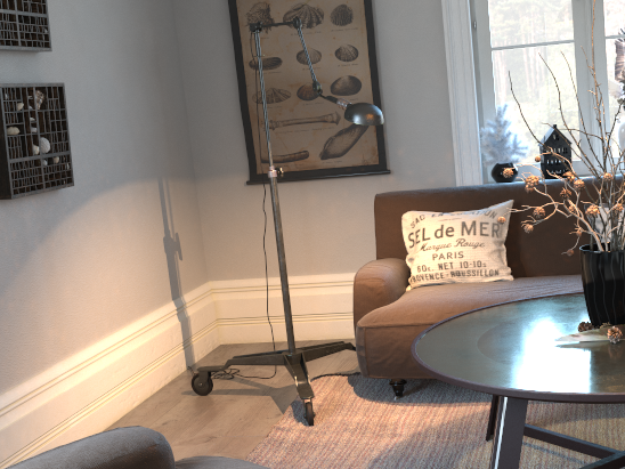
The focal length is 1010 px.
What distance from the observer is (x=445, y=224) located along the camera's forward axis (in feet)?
14.7

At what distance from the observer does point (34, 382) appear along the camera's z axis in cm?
390

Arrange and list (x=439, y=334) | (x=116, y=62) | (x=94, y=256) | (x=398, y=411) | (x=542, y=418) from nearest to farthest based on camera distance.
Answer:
1. (x=439, y=334)
2. (x=542, y=418)
3. (x=398, y=411)
4. (x=94, y=256)
5. (x=116, y=62)

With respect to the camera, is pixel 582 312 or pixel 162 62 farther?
pixel 162 62

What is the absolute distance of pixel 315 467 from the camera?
348 cm

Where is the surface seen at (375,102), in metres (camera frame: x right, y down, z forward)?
(0.33, -0.68, 5.25)

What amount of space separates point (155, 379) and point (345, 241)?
128 cm

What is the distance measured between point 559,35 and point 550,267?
1272 mm

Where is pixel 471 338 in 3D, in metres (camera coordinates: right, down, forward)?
(0.51, 0.33, 3.21)

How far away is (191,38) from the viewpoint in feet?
18.0

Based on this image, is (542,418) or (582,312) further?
(542,418)

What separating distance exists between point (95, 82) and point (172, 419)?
4.98 feet

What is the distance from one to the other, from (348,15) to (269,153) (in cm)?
121

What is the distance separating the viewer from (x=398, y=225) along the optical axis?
4.72m

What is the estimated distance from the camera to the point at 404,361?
4.06 metres

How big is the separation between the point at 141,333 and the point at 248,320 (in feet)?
3.11

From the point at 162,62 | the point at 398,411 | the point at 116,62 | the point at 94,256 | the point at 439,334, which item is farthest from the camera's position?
the point at 162,62

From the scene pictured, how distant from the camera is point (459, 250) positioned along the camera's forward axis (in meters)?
4.42

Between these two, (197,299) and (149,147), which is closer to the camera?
(149,147)

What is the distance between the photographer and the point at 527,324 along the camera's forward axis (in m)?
3.31

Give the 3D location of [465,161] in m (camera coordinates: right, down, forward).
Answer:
(0.79, -0.38, 5.20)

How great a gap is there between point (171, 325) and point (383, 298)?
1325 millimetres

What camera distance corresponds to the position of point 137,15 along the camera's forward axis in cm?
505
